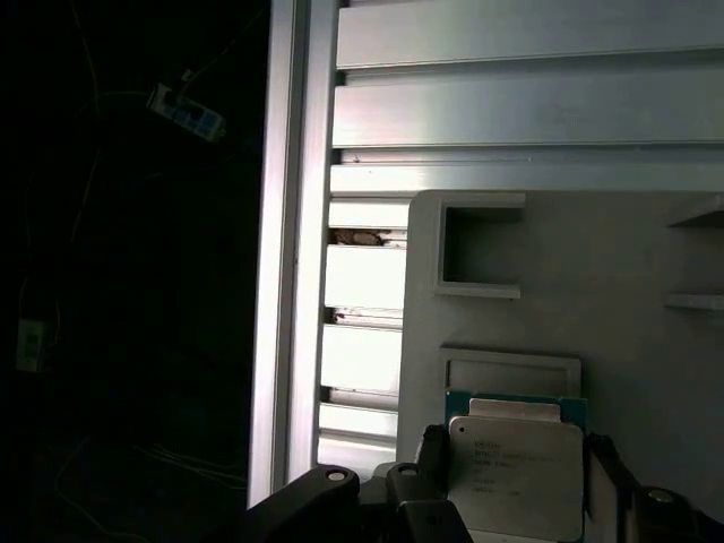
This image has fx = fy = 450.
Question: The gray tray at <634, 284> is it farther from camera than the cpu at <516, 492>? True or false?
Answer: True.

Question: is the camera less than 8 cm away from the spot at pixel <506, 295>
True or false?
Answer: False.

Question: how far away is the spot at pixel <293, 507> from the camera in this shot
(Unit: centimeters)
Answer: 10.8 cm.

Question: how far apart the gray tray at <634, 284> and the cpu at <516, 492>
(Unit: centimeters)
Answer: Approximately 9.9 cm.

